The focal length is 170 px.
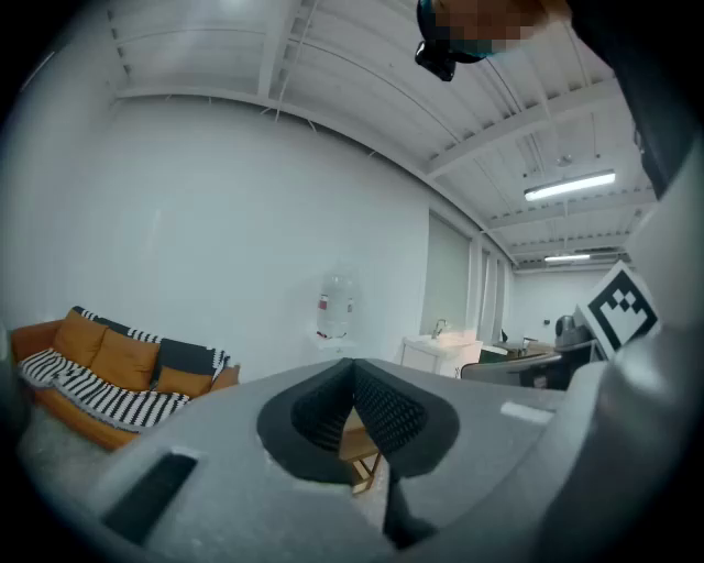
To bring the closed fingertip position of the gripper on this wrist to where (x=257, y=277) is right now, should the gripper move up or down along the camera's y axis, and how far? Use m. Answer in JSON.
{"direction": "up", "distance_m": 0.065}

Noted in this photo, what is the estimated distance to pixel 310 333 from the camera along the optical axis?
48.23 inches

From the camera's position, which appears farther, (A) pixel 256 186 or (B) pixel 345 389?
(A) pixel 256 186

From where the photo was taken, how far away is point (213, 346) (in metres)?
0.931

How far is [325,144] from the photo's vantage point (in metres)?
1.394

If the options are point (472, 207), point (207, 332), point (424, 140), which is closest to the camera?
point (207, 332)

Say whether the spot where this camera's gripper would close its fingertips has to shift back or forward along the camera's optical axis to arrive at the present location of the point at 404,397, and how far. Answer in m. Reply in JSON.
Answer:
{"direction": "back", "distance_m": 0.044}

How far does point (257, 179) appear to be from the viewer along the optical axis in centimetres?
110.4

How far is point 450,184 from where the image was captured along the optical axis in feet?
7.016

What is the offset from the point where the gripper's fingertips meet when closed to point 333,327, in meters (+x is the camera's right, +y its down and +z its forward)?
(-0.136, 0.275, 0.997)

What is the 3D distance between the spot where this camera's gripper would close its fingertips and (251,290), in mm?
1214

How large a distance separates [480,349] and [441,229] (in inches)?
76.25

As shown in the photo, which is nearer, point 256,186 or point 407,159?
point 256,186

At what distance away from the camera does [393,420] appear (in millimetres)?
68

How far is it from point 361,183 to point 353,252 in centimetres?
75.5

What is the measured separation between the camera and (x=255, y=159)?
1089mm

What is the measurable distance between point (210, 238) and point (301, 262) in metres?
0.701

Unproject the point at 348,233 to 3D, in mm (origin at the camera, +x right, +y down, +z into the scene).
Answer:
(-40, -410, 1460)

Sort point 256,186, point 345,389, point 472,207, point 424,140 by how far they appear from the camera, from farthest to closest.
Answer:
point 472,207
point 424,140
point 256,186
point 345,389

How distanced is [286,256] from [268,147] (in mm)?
1010

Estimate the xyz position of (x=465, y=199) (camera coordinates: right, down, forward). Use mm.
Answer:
(1973, -1392, 2409)

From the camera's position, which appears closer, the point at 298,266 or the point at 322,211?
the point at 298,266

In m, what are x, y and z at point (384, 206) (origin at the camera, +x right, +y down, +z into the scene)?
(0.342, -0.788, 1.687)

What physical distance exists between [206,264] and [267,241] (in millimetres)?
474

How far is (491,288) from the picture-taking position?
341.8 centimetres

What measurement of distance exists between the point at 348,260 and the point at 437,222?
6.318ft

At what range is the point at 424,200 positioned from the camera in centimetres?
205.7
